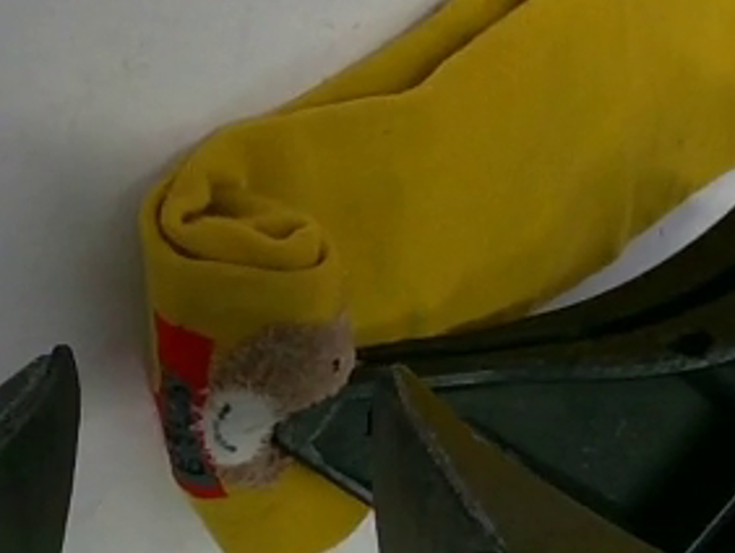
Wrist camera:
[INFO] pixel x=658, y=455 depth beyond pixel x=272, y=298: 29 millimetres.
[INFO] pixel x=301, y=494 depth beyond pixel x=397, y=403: 71 millimetres.
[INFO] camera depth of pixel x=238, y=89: 178 millimetres.
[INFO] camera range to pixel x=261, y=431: 185 millimetres.
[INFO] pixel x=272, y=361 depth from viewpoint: 176 millimetres.
